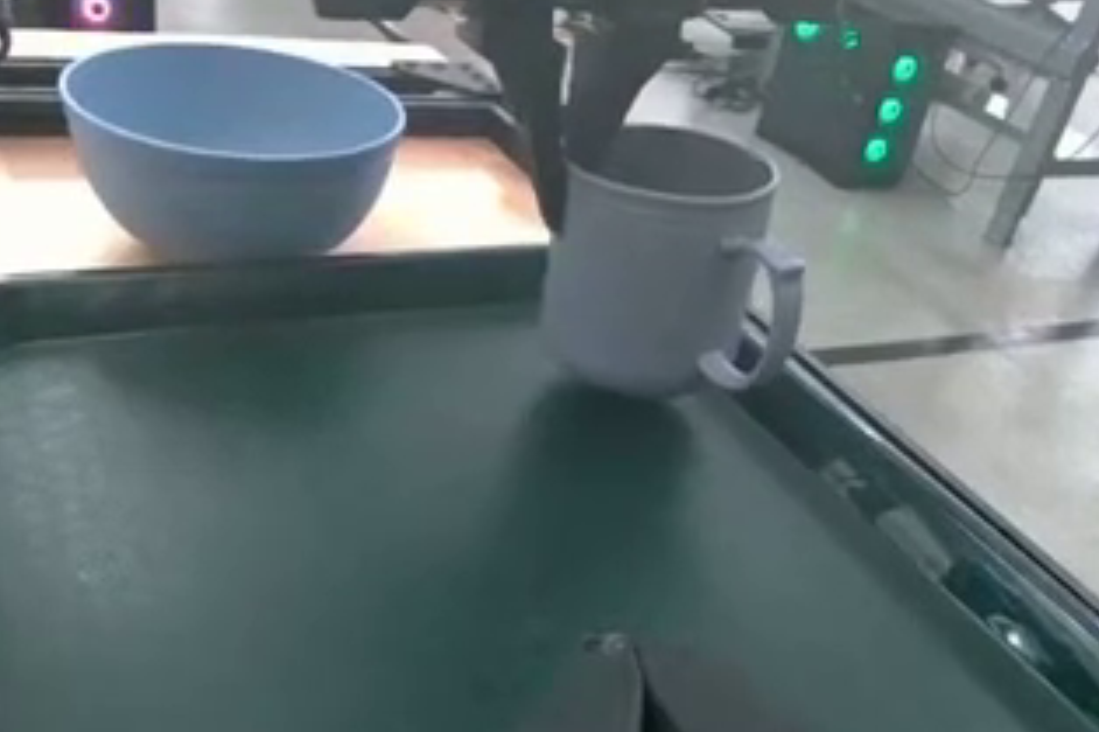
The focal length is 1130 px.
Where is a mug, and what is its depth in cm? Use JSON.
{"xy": [659, 250], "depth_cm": 42.2}
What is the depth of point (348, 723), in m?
0.311
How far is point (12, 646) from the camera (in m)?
0.313
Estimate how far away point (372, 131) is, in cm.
54.5
